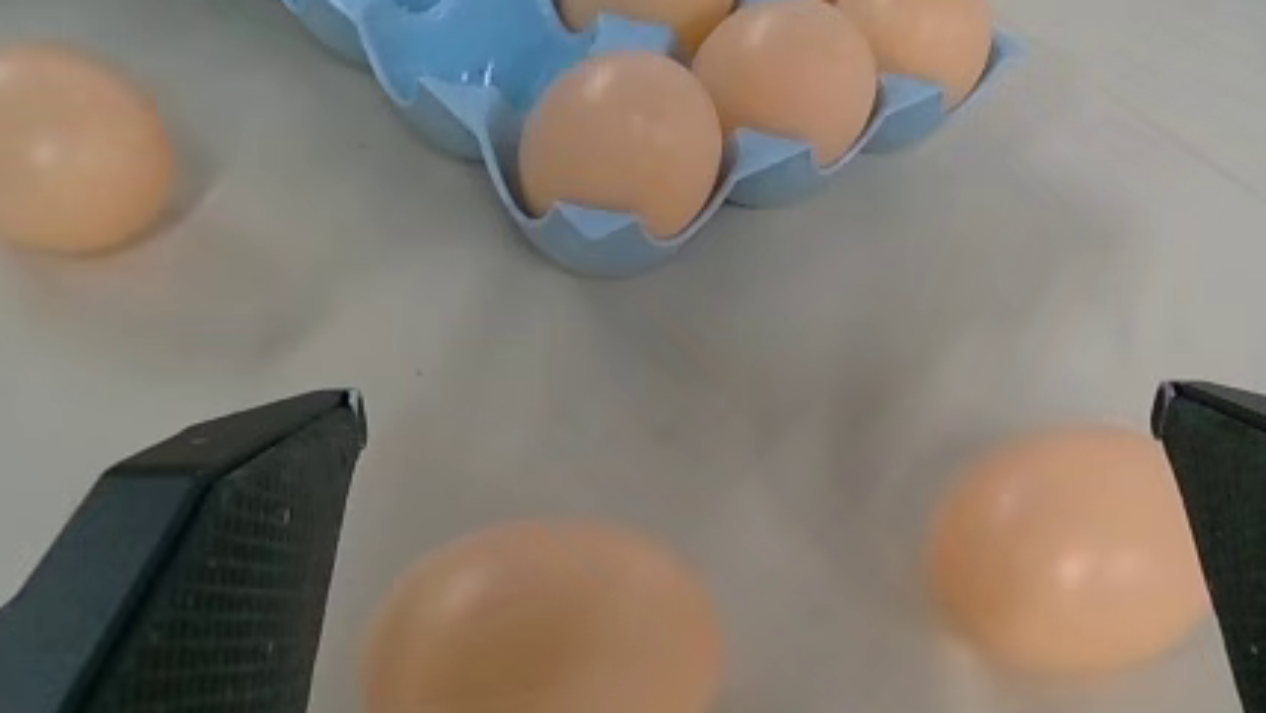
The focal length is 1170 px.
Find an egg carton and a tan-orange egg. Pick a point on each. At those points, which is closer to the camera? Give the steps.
Egg carton: at (459, 28), depth ≈ 27.7 cm
Tan-orange egg: at (542, 661), depth ≈ 15.4 cm
Comparison: 15.4 < 27.7
Answer: tan-orange egg
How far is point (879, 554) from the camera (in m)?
0.206
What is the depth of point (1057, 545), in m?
0.178
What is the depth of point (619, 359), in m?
0.240
